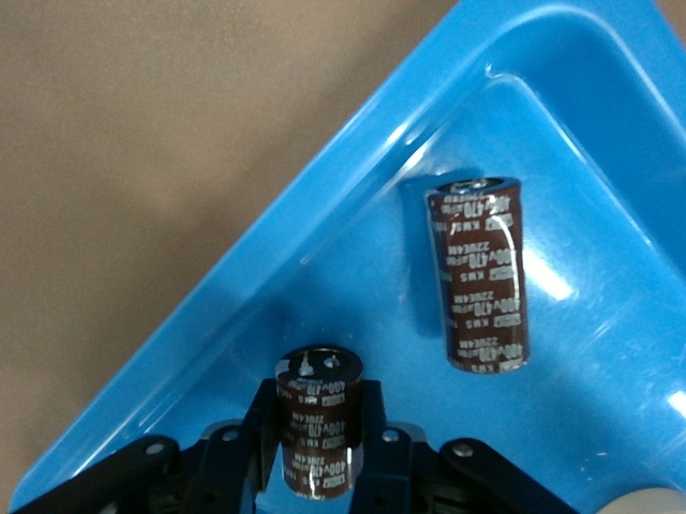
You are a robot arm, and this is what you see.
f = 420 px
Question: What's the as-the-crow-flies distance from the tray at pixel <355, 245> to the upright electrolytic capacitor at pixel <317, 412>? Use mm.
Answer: 58 mm.

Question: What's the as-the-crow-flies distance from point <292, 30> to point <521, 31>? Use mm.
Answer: 68 mm.

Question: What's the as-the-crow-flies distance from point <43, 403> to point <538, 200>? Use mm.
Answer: 203 mm.

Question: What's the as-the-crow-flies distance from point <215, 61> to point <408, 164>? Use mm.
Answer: 71 mm.

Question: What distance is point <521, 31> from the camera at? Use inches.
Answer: 4.3 in.

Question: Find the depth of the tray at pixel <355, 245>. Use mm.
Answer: 149 mm.

